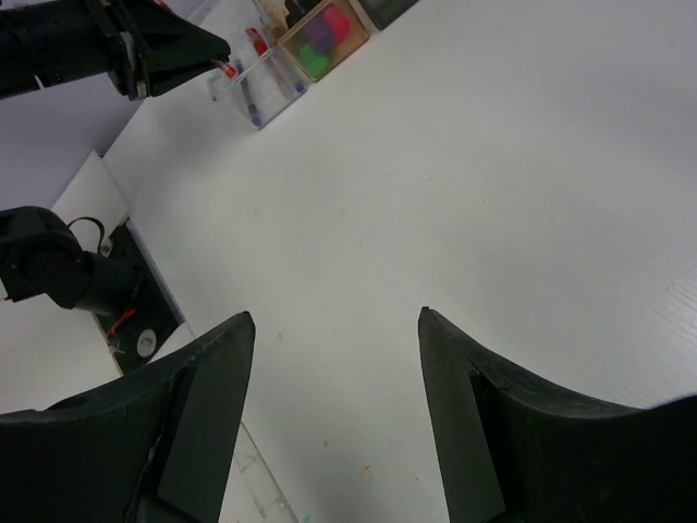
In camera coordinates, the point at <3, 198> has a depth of 62 centimeters.
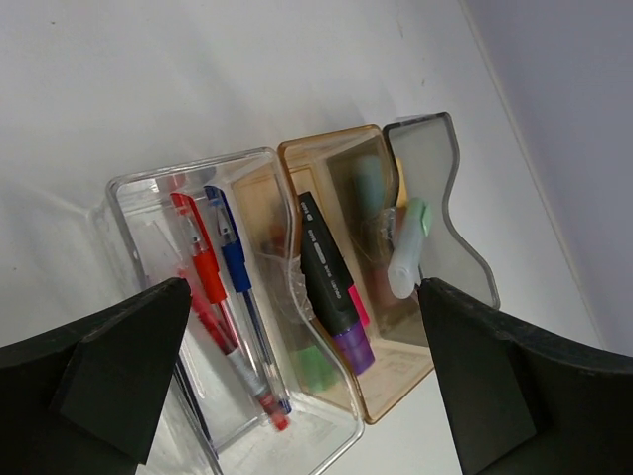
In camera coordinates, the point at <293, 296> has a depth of 21 centimeters.
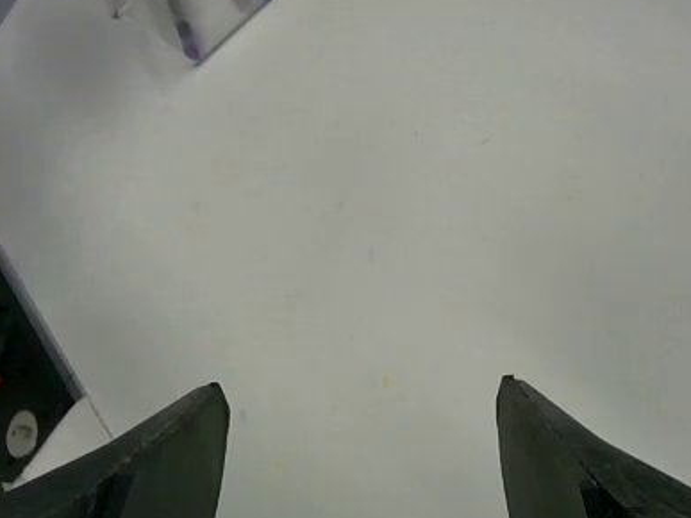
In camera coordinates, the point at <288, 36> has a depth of 43 centimeters.
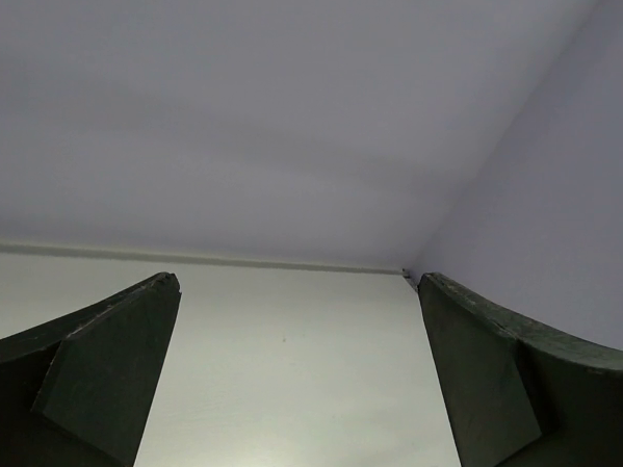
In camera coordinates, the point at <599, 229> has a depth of 79 centimeters.
